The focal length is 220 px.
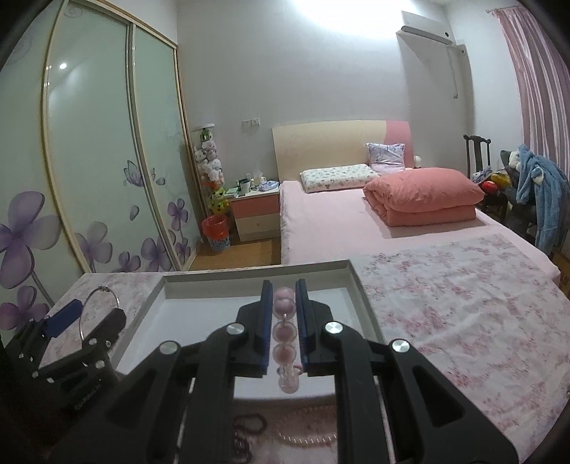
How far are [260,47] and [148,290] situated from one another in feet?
7.711

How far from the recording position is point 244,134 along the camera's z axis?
2010 mm

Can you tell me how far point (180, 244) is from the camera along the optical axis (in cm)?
173.9

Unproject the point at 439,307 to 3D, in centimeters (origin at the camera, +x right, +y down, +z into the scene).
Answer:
(21.9, 10.5, 23.8)

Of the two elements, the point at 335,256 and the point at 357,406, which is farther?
the point at 335,256

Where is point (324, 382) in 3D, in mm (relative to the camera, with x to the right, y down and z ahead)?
(42, 154, 186)

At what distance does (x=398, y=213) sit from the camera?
105.1 cm

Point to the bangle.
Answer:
(102, 307)

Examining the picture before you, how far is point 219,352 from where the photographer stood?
0.209ft

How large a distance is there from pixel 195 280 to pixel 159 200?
4.646 ft

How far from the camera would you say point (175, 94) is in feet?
5.508

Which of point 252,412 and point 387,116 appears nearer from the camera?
point 252,412

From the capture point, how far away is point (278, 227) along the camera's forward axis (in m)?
2.047

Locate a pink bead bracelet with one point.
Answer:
[284,334]

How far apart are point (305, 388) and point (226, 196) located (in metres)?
1.978

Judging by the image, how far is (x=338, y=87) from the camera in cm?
180.4

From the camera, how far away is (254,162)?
6.998 ft

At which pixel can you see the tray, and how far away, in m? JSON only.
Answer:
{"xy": [360, 296], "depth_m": 0.270}

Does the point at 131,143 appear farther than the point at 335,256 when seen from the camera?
Yes

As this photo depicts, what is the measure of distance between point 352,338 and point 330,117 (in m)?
2.260
